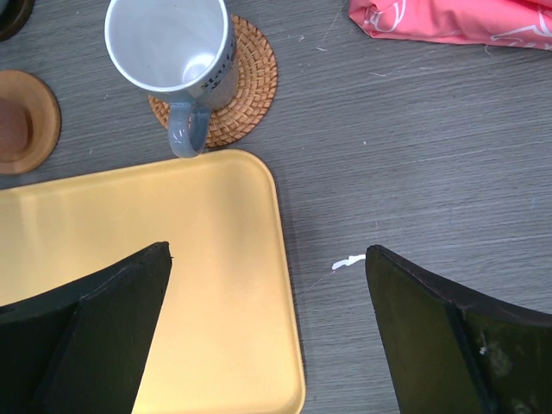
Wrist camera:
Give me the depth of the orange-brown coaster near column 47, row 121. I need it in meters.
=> 0.283m
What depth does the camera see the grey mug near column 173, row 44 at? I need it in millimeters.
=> 238mm
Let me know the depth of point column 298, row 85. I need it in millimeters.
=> 266mm
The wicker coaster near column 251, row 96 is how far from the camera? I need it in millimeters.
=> 265mm
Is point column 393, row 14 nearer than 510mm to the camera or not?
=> yep
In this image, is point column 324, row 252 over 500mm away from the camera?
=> nope
